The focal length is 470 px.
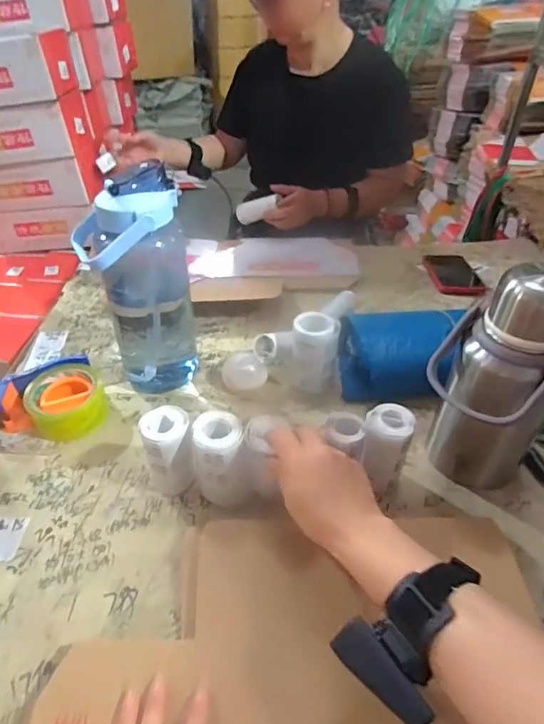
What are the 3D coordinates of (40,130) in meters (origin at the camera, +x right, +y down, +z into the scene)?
(-0.499, -0.498, 0.979)

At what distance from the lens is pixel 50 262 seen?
1.109m

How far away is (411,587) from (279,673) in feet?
0.492

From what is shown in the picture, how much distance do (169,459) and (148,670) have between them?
185 mm

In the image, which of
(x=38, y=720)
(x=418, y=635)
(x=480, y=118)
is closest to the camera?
(x=418, y=635)

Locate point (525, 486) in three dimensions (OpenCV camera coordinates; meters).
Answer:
(0.277, 0.138, 0.550)

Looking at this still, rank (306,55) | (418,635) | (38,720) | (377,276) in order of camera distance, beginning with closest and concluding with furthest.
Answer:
(418,635) < (38,720) < (377,276) < (306,55)

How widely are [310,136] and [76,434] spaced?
3.588 ft

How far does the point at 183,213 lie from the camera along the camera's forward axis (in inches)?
51.99

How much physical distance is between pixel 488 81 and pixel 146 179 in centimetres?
193.4

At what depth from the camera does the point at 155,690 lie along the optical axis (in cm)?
36.7

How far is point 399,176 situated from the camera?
115.6 cm

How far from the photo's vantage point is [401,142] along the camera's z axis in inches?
51.24

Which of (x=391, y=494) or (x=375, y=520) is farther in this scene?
(x=391, y=494)

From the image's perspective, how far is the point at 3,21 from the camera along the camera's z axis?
0.998 meters

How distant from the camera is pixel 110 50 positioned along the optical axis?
1170 mm

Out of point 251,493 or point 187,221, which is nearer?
point 251,493

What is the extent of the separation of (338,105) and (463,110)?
107.5 centimetres

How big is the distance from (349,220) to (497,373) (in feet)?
2.447

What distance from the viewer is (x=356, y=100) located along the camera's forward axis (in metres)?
1.265

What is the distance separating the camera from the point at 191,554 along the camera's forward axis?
454 millimetres

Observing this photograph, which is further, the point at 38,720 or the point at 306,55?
the point at 306,55

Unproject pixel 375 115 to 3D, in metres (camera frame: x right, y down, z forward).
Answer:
(0.265, -0.645, 1.279)
